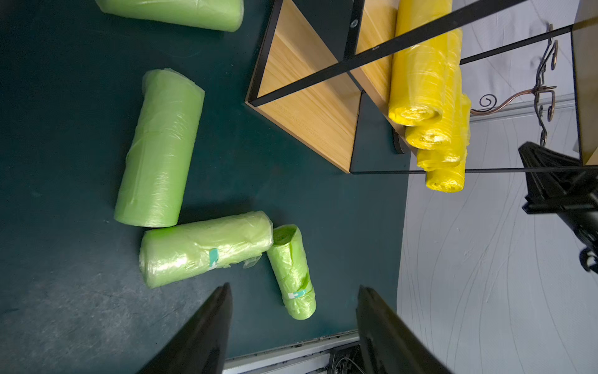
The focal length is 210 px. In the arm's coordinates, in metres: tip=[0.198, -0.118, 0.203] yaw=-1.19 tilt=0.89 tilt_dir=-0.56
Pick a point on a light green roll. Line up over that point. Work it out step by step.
Light green roll: pixel (181, 251)
Going straight down, the gripper lands at: (183, 237)
Error right in the picture ≈ -0.004 m
Error up in the picture ≈ -0.012 m
Picture right, in the arm's axes = (cos(yaw), sin(yaw)) = (cos(-1.19), sin(-1.19)) = (0.372, -0.928)
Picture up, in the arm's axes = (-sin(yaw), cos(yaw)) = (0.928, 0.372)
Move = error right × picture right + error up × picture up = -0.004 × (0.372, -0.928) + (-0.012) × (0.928, 0.372) = (-0.013, -0.001) m
Target = tip + move = (0.198, -0.118) + (-0.013, -0.001) = (0.185, -0.119) m
Distance to move = √((-0.013)² + (-0.001)²) = 0.013 m
Lined up to begin with (within 0.02 m)? 0.013 < 0.02, so yes
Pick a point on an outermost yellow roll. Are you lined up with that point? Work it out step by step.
Outermost yellow roll: pixel (418, 77)
Going straight down, the gripper lands at: (183, 237)
Error right in the picture ≈ 0.157 m
Error up in the picture ≈ 0.143 m
Picture right, in the arm's axes = (cos(yaw), sin(yaw)) = (cos(-1.19), sin(-1.19)) = (0.372, -0.928)
Picture up, in the arm's axes = (-sin(yaw), cos(yaw)) = (0.928, 0.372)
Move = error right × picture right + error up × picture up = 0.157 × (0.372, -0.928) + 0.143 × (0.928, 0.372) = (0.191, -0.093) m
Target = tip + move = (0.198, -0.118) + (0.191, -0.093) = (0.389, -0.211) m
Distance to move = √(0.191² + (-0.093)²) = 0.212 m
Lined up (within 0.02 m)? 0.212 ≥ 0.02, so no
